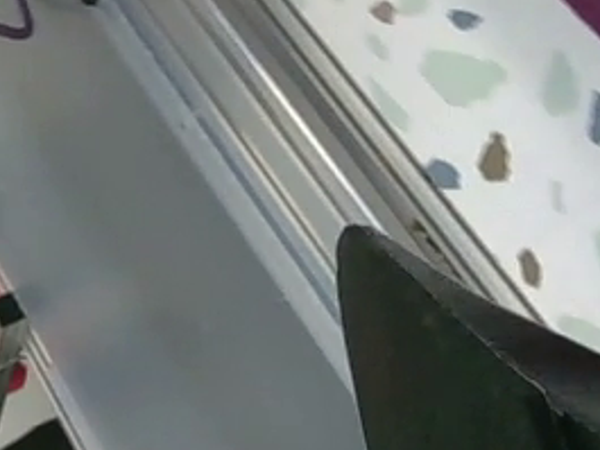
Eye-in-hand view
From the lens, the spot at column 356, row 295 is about 14.0 centimeters away.
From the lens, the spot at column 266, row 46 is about 37.6 centimeters away.
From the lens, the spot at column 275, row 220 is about 42.1 centimeters away.
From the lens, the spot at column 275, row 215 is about 42.0 centimeters away.
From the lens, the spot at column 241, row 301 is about 47.7 centimeters away.
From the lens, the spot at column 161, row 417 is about 63.2 centimeters away.
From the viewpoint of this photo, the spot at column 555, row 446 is 7.5 centimeters away.
